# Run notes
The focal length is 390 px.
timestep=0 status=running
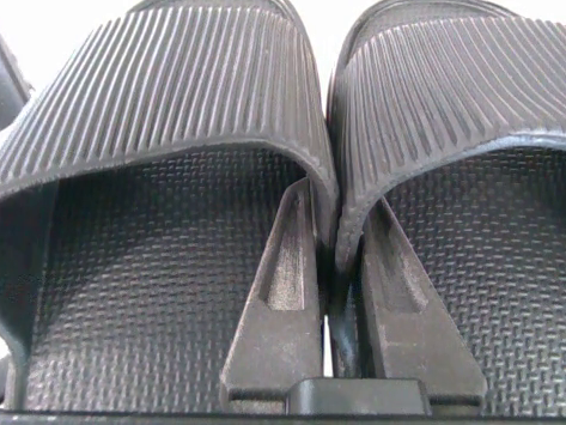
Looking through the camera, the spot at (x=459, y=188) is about 12.2 cm away.
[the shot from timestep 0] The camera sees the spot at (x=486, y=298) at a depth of 11.0 cm.
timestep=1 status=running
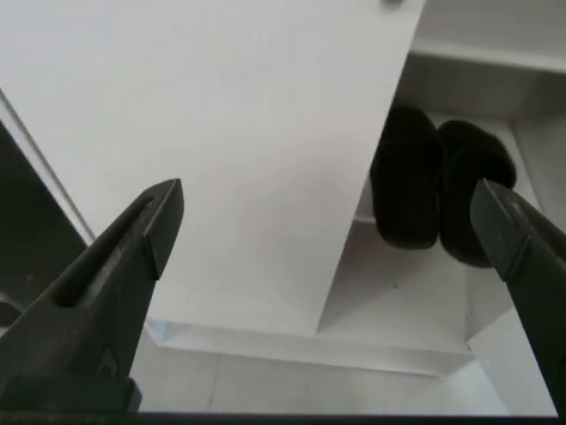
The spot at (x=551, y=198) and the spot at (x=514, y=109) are 15.0 cm apart.
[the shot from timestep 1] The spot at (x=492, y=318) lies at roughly 56.1 cm from the camera.
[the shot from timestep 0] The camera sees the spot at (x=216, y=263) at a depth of 11.9 cm.
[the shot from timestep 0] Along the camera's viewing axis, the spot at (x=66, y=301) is 11.3 cm out.
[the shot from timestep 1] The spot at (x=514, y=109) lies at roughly 53.6 cm from the camera.
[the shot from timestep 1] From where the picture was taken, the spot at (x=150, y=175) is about 33.1 cm away.
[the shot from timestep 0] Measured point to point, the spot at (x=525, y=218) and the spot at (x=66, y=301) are 14.1 cm apart.
